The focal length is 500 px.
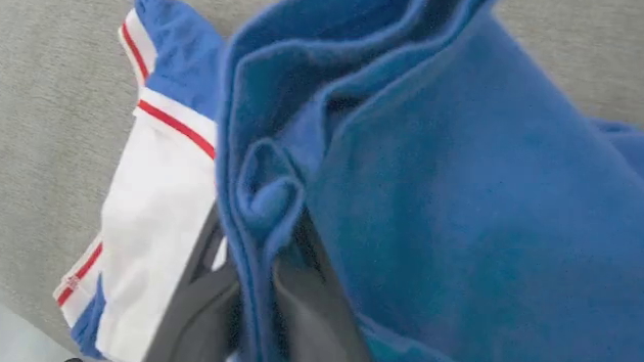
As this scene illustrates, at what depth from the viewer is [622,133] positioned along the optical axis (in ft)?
0.614

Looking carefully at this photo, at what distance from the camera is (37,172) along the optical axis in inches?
11.33

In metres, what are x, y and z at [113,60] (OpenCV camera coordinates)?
(-0.128, -0.074, 0.293)

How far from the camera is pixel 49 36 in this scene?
321 millimetres

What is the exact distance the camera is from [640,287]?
0.580 feet

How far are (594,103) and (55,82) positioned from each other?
11.77 inches

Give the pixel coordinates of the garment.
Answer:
[508, 213]

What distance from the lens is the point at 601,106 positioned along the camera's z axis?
7.82 inches

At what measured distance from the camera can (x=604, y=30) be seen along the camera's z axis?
20.6 centimetres

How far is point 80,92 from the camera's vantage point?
0.297 meters

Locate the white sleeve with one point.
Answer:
[150, 205]

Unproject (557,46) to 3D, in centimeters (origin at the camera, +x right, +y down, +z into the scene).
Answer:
(9.4, -5.4, 20.9)

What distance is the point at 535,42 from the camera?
212 mm
